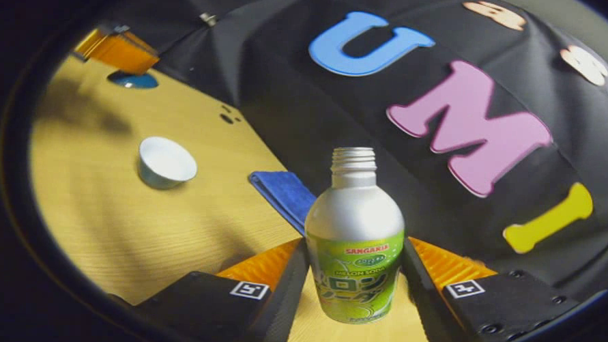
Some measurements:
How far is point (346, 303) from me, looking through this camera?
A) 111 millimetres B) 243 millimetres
A
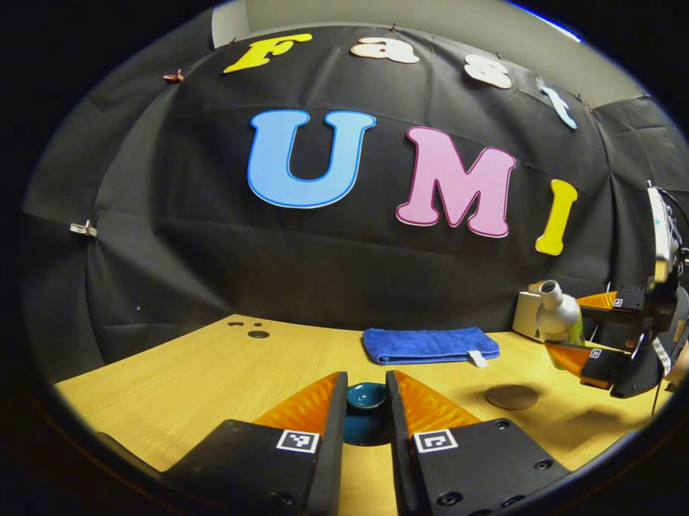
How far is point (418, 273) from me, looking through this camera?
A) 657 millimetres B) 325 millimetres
A
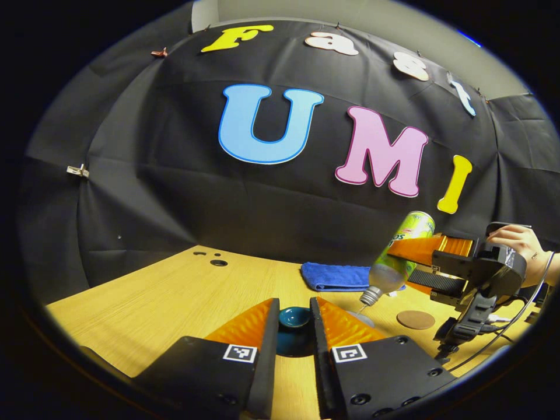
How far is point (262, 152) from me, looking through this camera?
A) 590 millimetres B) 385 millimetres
A
